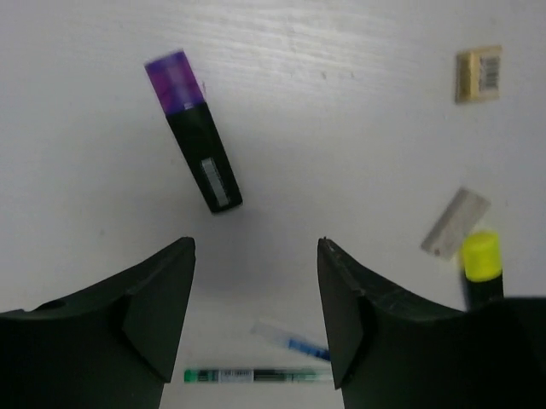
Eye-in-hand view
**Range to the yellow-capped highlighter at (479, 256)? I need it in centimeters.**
25.3

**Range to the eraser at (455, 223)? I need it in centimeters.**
24.7

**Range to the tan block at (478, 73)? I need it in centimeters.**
21.4

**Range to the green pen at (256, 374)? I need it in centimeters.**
28.4

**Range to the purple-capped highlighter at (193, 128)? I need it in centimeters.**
20.9

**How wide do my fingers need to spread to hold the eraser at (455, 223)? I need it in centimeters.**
2.4

